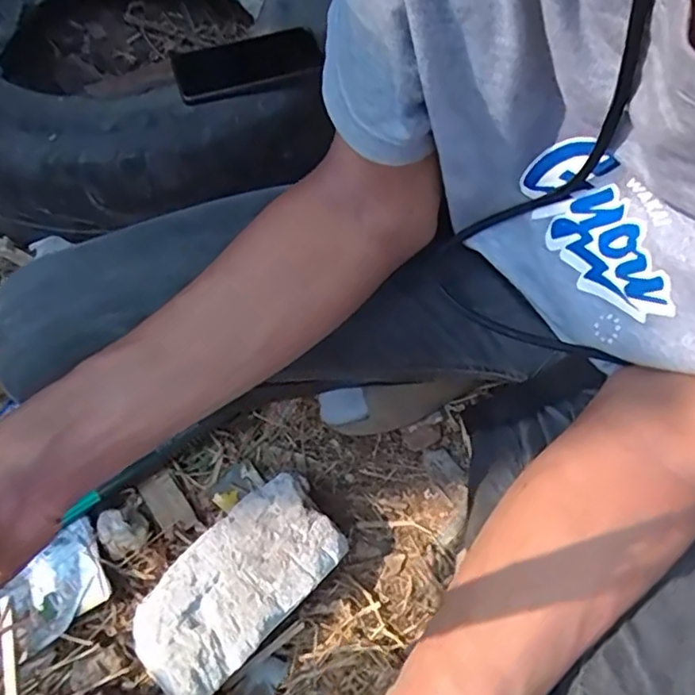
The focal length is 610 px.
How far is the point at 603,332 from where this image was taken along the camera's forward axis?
12.79 inches

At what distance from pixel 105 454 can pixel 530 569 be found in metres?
0.21

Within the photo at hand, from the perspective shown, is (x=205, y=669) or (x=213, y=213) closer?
(x=213, y=213)

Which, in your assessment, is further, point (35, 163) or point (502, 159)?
point (35, 163)

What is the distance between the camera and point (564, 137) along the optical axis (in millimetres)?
311

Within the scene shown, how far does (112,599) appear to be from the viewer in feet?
1.90

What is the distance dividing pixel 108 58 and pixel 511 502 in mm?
954

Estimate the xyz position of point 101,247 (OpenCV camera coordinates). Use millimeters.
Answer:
(-156, -63, 383)

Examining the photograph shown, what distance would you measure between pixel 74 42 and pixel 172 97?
39.9 centimetres

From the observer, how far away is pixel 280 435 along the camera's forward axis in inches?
25.78

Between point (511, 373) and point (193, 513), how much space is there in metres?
0.36

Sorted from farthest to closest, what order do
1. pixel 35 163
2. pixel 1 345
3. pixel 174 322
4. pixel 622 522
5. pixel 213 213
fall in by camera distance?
pixel 35 163 → pixel 213 213 → pixel 1 345 → pixel 174 322 → pixel 622 522

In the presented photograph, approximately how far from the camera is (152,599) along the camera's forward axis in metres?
0.52

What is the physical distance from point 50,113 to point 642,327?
60.9cm

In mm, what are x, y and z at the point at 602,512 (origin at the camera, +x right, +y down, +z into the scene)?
(123, 80, 291)

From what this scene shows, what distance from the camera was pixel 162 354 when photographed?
1.009 feet

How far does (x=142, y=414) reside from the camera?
301 mm

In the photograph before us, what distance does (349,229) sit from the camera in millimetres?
352

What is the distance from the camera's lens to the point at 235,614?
0.52m

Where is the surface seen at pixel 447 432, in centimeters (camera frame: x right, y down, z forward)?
(10.7, 9.1, 64.8)

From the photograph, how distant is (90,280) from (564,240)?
28.0cm

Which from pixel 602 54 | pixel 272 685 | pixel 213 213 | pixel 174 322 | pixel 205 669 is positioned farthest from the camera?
pixel 272 685

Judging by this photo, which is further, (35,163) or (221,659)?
(35,163)
